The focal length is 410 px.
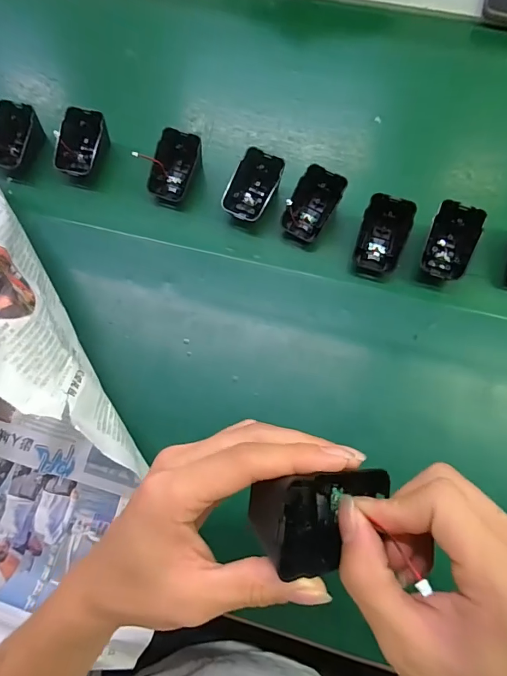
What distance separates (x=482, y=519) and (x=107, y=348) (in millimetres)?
316

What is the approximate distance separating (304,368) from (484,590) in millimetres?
234

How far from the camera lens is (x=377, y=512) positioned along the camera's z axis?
0.600ft

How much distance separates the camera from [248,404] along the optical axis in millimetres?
365

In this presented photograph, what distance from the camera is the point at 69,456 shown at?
35.6cm

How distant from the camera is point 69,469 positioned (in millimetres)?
354

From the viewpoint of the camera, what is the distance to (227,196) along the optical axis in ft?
1.35

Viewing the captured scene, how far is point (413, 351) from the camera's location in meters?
0.37

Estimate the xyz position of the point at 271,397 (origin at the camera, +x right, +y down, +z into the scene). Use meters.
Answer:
(0.016, 0.053, 0.365)

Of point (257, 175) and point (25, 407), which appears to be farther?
point (257, 175)

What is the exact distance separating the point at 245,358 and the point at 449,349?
0.601 ft

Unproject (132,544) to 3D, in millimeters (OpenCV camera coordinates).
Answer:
(-55, 94, 187)

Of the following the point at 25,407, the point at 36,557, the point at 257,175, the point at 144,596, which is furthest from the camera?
the point at 257,175

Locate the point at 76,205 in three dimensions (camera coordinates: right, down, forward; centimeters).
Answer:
(-18.4, -13.8, 42.6)

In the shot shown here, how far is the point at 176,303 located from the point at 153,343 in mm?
45

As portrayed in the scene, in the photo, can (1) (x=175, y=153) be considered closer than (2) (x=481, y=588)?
No

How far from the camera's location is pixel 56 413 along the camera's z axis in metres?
0.26

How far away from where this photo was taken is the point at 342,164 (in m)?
0.45

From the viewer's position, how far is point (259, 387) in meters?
0.37

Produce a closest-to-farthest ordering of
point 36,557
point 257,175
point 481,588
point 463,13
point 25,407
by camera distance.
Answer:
point 481,588 < point 25,407 < point 36,557 < point 257,175 < point 463,13

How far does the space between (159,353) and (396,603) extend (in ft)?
0.89

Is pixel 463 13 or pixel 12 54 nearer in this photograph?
pixel 463 13

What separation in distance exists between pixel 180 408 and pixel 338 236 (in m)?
0.24
